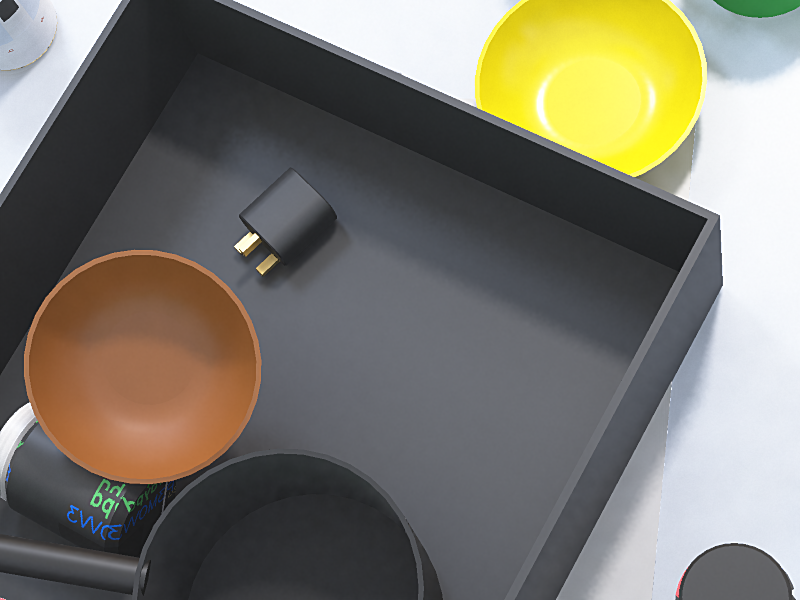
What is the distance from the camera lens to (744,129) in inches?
49.01

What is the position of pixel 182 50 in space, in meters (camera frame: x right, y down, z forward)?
(-0.147, -0.169, 1.307)

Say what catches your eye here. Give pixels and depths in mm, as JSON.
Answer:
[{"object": "bowl", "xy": [596, 77], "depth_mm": 1267}]

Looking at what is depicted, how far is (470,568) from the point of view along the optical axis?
1.18 meters

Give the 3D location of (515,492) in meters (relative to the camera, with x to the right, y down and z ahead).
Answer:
(0.071, 0.119, 1.189)

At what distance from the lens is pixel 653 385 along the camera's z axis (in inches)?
45.13

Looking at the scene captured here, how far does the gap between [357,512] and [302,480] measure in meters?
0.04

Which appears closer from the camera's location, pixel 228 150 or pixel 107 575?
pixel 107 575

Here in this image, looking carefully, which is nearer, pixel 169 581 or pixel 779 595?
pixel 779 595

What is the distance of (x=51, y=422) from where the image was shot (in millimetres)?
1153

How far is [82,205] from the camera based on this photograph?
1275 millimetres

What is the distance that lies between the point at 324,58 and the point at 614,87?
19.9cm

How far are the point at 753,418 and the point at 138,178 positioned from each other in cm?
44.0

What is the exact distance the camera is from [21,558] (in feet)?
3.66

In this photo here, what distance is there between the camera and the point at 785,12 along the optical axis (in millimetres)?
1265

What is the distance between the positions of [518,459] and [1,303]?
344 millimetres

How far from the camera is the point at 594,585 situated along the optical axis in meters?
1.16
